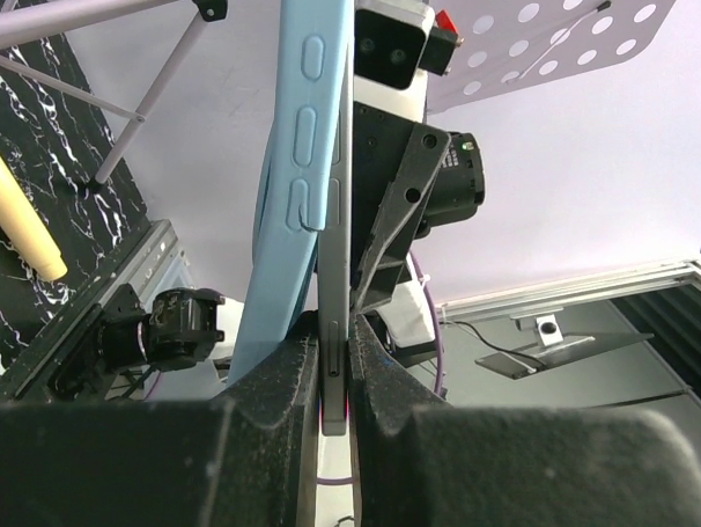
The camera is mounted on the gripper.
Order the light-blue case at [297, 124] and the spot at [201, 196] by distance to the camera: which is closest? the light-blue case at [297, 124]
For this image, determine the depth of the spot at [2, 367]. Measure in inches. 15.8 in
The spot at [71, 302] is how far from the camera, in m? 0.506 m
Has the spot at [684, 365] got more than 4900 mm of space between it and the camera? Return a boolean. false
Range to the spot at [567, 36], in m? 0.471 m
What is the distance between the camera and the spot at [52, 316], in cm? 47.4 cm
